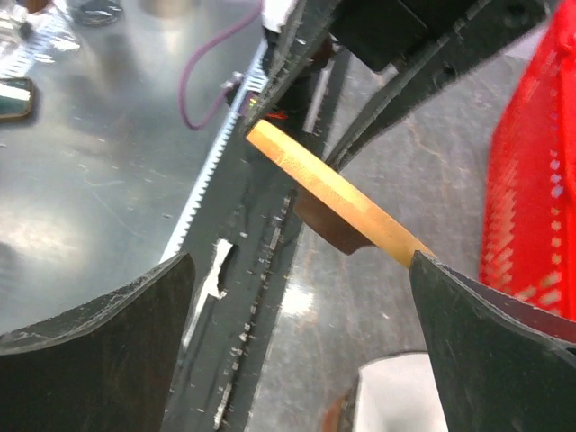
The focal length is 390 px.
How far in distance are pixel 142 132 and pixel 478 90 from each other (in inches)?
21.84

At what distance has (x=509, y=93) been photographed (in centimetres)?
64.8

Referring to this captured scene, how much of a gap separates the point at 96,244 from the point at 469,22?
482mm

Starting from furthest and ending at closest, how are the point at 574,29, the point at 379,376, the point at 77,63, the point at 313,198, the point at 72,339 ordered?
1. the point at 77,63
2. the point at 574,29
3. the point at 379,376
4. the point at 313,198
5. the point at 72,339

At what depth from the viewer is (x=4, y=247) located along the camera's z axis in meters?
0.495

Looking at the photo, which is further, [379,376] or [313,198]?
[379,376]

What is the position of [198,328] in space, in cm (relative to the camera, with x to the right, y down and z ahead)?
(-10.2, 12.9, 44.7)

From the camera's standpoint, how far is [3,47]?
2.192 feet

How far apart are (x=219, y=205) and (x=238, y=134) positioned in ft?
0.407

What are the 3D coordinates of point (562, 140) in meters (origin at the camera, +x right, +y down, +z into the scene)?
(0.222, -0.061, 0.301)

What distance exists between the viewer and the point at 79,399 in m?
0.077

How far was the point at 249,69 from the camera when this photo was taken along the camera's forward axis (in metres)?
0.653

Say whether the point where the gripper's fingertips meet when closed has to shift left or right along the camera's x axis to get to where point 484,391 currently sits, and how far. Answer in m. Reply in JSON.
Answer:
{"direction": "right", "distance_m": 0.041}

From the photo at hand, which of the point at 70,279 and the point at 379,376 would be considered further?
the point at 70,279

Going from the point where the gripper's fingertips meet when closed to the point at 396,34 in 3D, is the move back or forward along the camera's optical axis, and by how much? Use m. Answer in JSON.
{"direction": "forward", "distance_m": 0.032}

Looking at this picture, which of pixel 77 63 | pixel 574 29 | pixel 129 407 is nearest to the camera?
pixel 129 407

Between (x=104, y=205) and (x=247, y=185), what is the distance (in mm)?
191

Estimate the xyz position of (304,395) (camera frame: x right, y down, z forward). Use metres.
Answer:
(0.018, 0.194, 0.416)

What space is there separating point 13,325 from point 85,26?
52.7 cm

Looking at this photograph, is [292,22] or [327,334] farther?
[327,334]

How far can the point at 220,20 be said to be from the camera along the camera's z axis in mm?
718

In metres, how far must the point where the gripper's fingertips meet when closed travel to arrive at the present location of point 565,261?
0.207

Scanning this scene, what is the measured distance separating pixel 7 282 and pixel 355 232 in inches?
18.93

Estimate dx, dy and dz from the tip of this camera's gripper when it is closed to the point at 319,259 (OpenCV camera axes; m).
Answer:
(0.036, 0.038, 0.344)

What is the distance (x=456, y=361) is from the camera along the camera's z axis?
10.4 centimetres

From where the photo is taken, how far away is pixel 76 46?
674 millimetres

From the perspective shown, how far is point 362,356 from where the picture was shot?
1.431 feet
